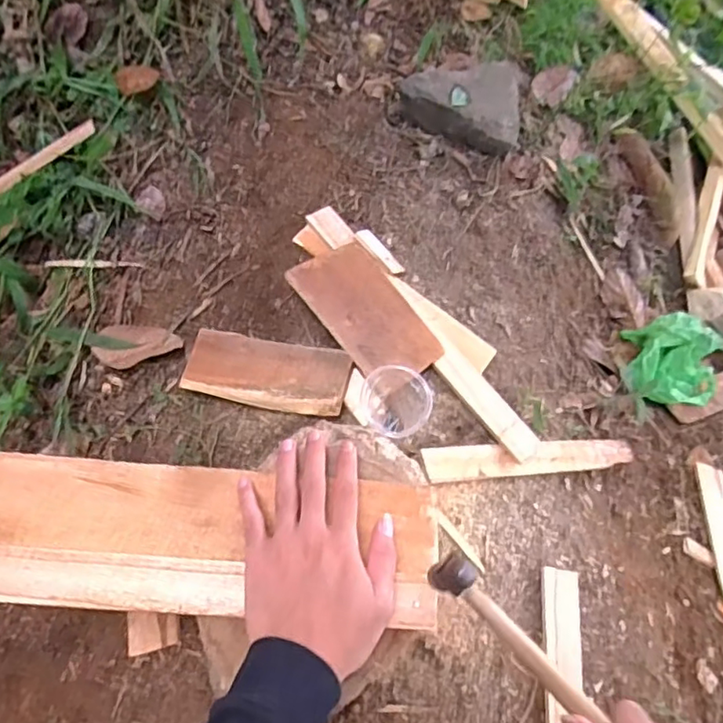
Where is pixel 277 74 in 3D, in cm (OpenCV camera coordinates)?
(-11.6, -39.5, 82.2)

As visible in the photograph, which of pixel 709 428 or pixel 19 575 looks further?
pixel 709 428

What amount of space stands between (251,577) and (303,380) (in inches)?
11.00

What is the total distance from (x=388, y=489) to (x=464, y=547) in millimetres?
194

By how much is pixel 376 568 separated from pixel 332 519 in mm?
47

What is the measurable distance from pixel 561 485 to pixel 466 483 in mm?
143

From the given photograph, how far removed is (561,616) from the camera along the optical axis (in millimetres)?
616

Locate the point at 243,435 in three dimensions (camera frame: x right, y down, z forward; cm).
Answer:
(-13.2, 8.3, 66.6)

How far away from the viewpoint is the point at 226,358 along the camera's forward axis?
0.691 m

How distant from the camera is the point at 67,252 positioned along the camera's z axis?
30.69 inches

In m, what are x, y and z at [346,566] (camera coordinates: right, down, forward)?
(-0.010, 0.144, 0.420)

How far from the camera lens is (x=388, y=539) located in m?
0.453

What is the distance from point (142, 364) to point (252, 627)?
39.7 centimetres

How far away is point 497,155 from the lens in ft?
2.879

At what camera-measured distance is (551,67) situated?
96.1cm

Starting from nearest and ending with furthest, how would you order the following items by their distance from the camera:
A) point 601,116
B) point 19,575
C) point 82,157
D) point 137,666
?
1. point 19,575
2. point 137,666
3. point 82,157
4. point 601,116

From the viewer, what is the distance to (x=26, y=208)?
77.0cm

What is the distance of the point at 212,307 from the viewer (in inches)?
28.97

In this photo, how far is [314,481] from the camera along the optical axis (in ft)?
1.510

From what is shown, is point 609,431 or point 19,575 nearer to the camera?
point 19,575

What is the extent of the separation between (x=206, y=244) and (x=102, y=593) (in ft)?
1.526

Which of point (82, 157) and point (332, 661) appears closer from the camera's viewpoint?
point (332, 661)

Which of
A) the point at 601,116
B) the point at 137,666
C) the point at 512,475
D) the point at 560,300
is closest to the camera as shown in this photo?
the point at 137,666
